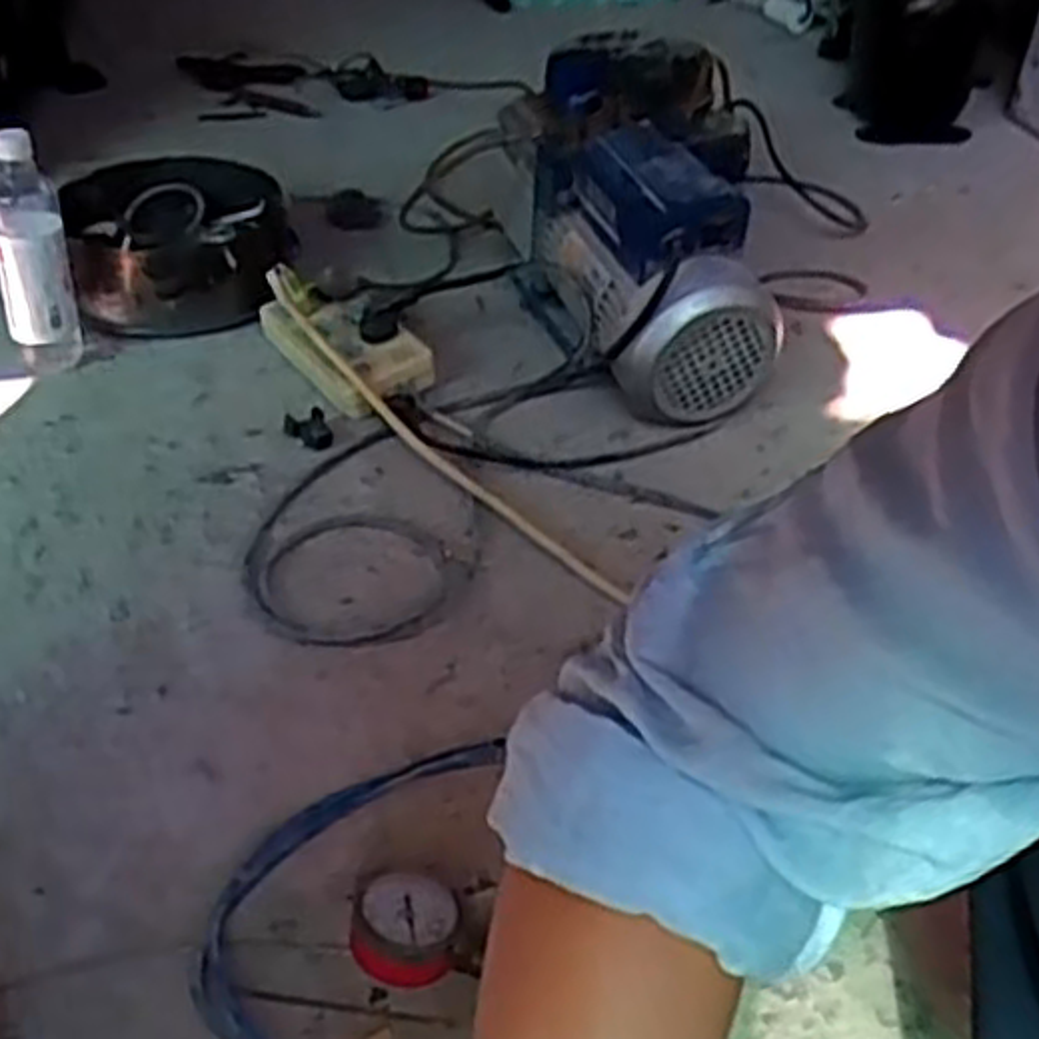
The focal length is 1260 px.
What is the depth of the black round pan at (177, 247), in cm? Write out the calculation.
Endpoints: (65, 241), (295, 241)
Actual size ≈ 23.9 cm
Size in the image = 295 − 65 = 230 px
Distance = focal length × actual size ÷ size in the image = 1260 × 23.9 ÷ 230 = 130.9 cm
